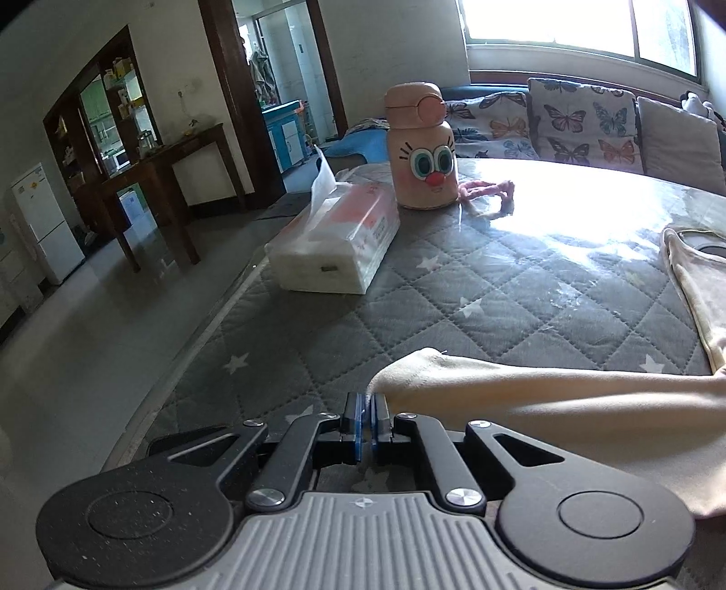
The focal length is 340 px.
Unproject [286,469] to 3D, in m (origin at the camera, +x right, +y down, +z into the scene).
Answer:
(-0.018, 0.034, 0.069)

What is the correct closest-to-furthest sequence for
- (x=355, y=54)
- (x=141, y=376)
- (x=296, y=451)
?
(x=296, y=451) < (x=141, y=376) < (x=355, y=54)

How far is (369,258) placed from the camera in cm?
28.5

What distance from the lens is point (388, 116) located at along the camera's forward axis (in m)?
0.33

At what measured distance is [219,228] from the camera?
2.42 m

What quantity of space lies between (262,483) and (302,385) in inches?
6.54

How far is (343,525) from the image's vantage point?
51 millimetres

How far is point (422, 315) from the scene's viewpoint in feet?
0.84

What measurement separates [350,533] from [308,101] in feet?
13.85

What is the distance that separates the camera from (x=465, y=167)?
0.50 metres

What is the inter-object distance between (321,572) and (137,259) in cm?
322.5

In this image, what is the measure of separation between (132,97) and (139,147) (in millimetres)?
853

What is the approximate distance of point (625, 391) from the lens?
14.7 centimetres

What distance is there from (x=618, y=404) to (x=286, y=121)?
3.51 m

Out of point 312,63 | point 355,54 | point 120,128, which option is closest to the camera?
point 355,54

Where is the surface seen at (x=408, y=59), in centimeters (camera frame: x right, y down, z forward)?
(23.8, -147.4, 149.0)

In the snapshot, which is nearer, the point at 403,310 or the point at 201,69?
the point at 403,310

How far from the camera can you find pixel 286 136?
2910mm

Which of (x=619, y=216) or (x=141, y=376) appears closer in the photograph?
(x=619, y=216)

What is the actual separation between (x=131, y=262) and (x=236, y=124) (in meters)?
1.34

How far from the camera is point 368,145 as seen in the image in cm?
128.7

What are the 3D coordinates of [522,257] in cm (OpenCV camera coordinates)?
(14.5, -5.8, 28.8)

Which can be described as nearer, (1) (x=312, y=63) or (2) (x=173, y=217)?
(2) (x=173, y=217)
